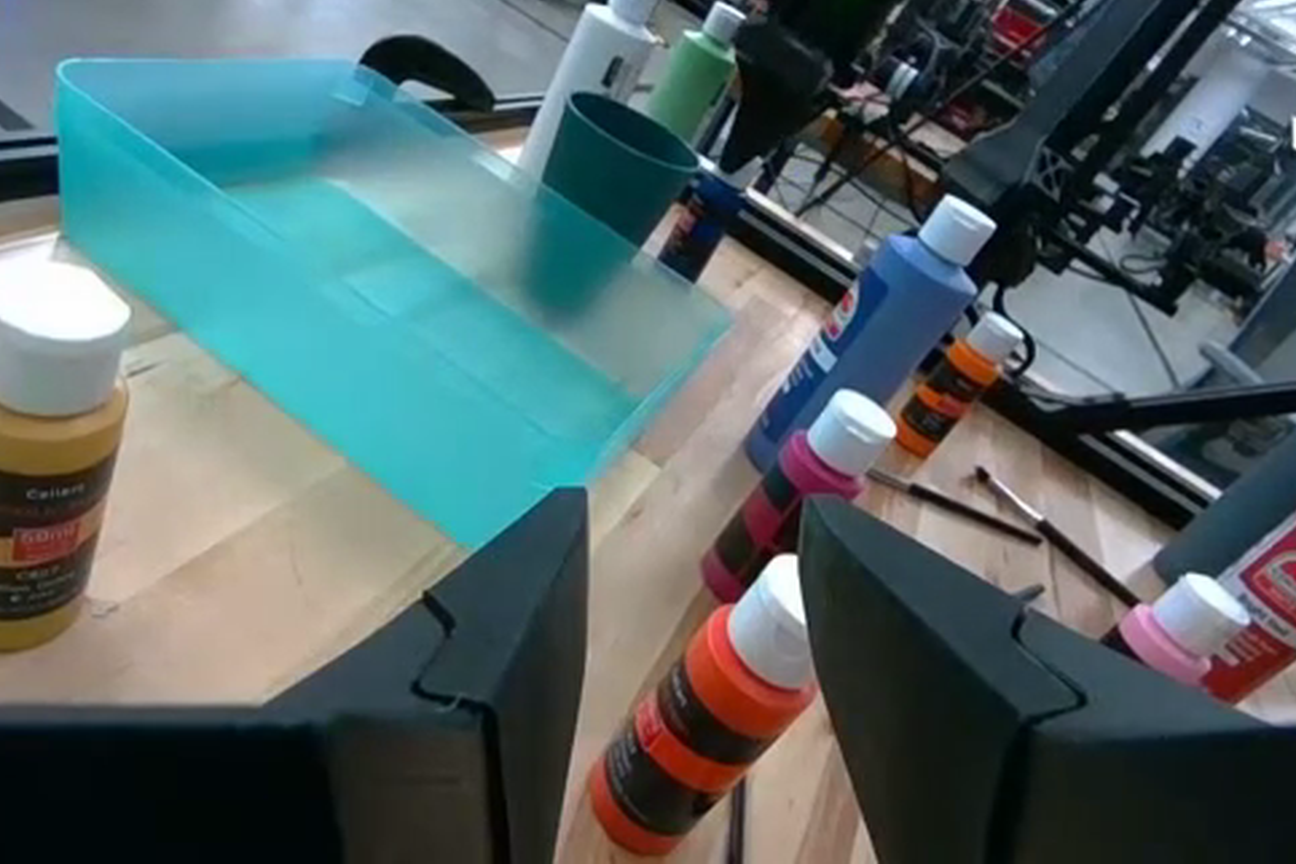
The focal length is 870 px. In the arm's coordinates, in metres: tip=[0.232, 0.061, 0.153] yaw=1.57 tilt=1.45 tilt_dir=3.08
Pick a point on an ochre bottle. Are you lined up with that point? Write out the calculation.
Ochre bottle: pixel (36, 390)
Spot straight below the gripper: below the picture
Error right in the picture ≈ -0.112 m
Error up in the picture ≈ 0.077 m
Picture right, in the arm's axes = (cos(yaw), sin(yaw)) = (cos(1.57), sin(1.57)) = (0.001, 1.000)
Picture up, in the arm's axes = (-sin(yaw), cos(yaw)) = (-1.000, 0.001)
Move = error right × picture right + error up × picture up = -0.112 × (0.001, 1.000) + 0.077 × (-1.000, 0.001) = (-0.077, -0.112) m
Target = tip + move = (0.232, 0.061) + (-0.077, -0.112) = (0.155, -0.051) m
Distance to move = √((-0.077)² + (-0.112)²) = 0.136 m
Lined up (within 0.02 m)? 0.136 ≥ 0.02, so no
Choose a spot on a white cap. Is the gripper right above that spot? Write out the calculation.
White cap: pixel (55, 317)
Spot straight below the gripper: below the picture
Error right in the picture ≈ -0.113 m
Error up in the picture ≈ 0.082 m
Picture right, in the arm's axes = (cos(yaw), sin(yaw)) = (cos(1.57), sin(1.57)) = (0.001, 1.000)
Picture up, in the arm's axes = (-sin(yaw), cos(yaw)) = (-1.000, 0.001)
Move = error right × picture right + error up × picture up = -0.113 × (0.001, 1.000) + 0.082 × (-1.000, 0.001) = (-0.082, -0.113) m
Target = tip + move = (0.232, 0.061) + (-0.082, -0.113) = (0.150, -0.052) m
Distance to move = √((-0.082)² + (-0.113)²) = 0.140 m
Lined up (within 0.02 m)? 0.140 ≥ 0.02, so no
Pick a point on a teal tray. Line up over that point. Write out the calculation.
Teal tray: pixel (460, 328)
Spot straight below the gripper: below the picture
Error right in the picture ≈ -0.028 m
Error up in the picture ≈ 0.331 m
Picture right, in the arm's axes = (cos(yaw), sin(yaw)) = (cos(1.57), sin(1.57)) = (0.001, 1.000)
Picture up, in the arm's axes = (-sin(yaw), cos(yaw)) = (-1.000, 0.001)
Move = error right × picture right + error up × picture up = -0.028 × (0.001, 1.000) + 0.331 × (-1.000, 0.001) = (-0.331, -0.028) m
Target = tip + move = (0.232, 0.061) + (-0.331, -0.028) = (-0.099, 0.033) m
Distance to move = √((-0.331)² + (-0.028)²) = 0.332 m
Lined up before the move (within 0.02 m)? 0.332 ≥ 0.02, so no
